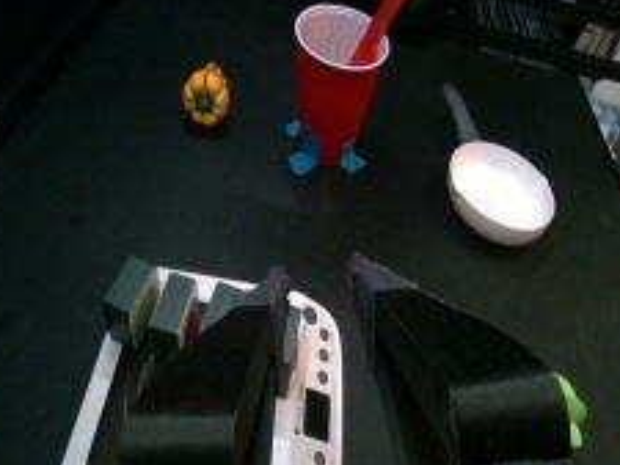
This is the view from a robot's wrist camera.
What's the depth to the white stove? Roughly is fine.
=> about 30cm
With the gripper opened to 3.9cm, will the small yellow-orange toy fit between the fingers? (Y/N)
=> N
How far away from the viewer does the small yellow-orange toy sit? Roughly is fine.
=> about 50cm
